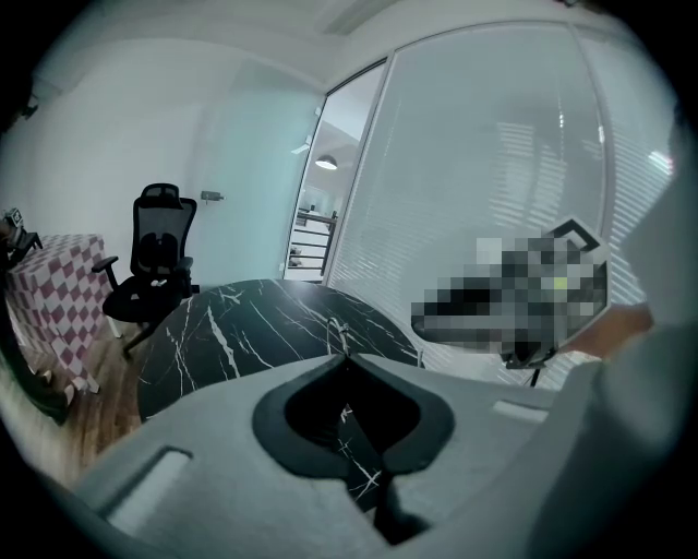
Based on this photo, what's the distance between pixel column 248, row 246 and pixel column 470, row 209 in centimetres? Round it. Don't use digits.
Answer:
one hundred eighty-two centimetres
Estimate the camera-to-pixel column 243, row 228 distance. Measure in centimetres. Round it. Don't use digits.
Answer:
one hundred forty-five centimetres
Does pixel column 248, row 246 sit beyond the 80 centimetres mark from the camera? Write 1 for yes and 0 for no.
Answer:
1
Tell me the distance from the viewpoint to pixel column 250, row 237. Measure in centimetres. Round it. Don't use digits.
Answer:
one hundred fifty-three centimetres
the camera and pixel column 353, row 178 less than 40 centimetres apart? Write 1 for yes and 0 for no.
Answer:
0
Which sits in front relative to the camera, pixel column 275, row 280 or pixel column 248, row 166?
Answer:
pixel column 275, row 280
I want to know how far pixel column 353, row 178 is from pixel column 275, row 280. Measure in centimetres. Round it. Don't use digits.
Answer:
seventy-four centimetres
